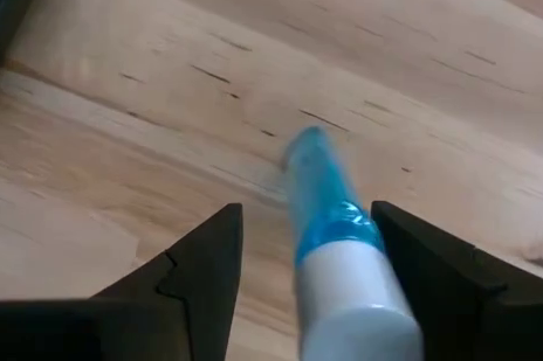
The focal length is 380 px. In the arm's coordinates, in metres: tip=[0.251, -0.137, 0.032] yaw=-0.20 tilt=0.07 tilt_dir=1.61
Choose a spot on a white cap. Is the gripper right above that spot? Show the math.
White cap: pixel (358, 325)
Spot straight below the gripper: (313, 214)
Gap right in the image ≈ 0.004 m
Gap up in the image ≈ 0.003 m
Image right, in the arm's axes = (cos(yaw), sin(yaw)) = (cos(-0.20), sin(-0.20)) = (0.980, -0.199)
Image up, in the arm's axes = (-sin(yaw), cos(yaw)) = (0.199, 0.980)
Move = gap right × image right + gap up × image up = 0.004 × (0.980, -0.199) + 0.003 × (0.199, 0.980) = (0.005, 0.002) m
Target = tip + move = (0.251, -0.137) + (0.005, 0.002) = (0.256, -0.135) m
Length of the move = √(0.005² + 0.002²) = 0.005 m
Lined up (within 0.02 m)? 0.005 < 0.02, so yes
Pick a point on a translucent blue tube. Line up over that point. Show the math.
Translucent blue tube: pixel (330, 216)
Spot straight below the gripper: (313, 214)
Gap right in the image ≈ 0.001 m
Gap up in the image ≈ 0.009 m
Image right, in the arm's axes = (cos(yaw), sin(yaw)) = (cos(-0.20), sin(-0.20)) = (0.980, -0.199)
Image up, in the arm's axes = (-sin(yaw), cos(yaw)) = (0.199, 0.980)
Move = gap right × image right + gap up × image up = 0.001 × (0.980, -0.199) + 0.009 × (0.199, 0.980) = (0.003, 0.009) m
Target = tip + move = (0.251, -0.137) + (0.003, 0.009) = (0.254, -0.128) m
Length of the move = √(0.003² + 0.009²) = 0.009 m
Lined up before the move (within 0.02 m)? 0.009 < 0.02, so yes
